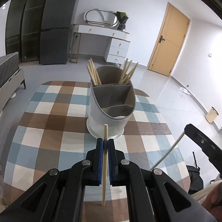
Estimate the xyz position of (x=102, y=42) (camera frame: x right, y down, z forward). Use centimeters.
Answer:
(-16.1, -142.8, 187.0)

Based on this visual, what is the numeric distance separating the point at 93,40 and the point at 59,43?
0.786m

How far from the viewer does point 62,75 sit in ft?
4.027

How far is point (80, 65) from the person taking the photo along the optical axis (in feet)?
5.326

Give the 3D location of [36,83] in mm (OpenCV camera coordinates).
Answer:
(-882, -346, 990)

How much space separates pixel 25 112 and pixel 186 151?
1.294m

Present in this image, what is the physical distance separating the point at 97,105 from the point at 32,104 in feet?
0.944

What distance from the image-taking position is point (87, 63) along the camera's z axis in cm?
171.8

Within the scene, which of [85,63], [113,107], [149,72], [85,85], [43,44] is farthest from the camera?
[149,72]

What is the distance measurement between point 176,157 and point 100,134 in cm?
29.3

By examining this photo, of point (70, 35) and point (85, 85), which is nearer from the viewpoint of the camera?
point (85, 85)

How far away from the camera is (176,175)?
250 mm

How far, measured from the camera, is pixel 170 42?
6.624ft

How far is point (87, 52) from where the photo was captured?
1.961 metres

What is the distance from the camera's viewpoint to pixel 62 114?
1.072 feet

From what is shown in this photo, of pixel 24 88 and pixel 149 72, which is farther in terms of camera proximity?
pixel 149 72

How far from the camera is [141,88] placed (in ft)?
4.854

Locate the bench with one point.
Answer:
(50, 119)
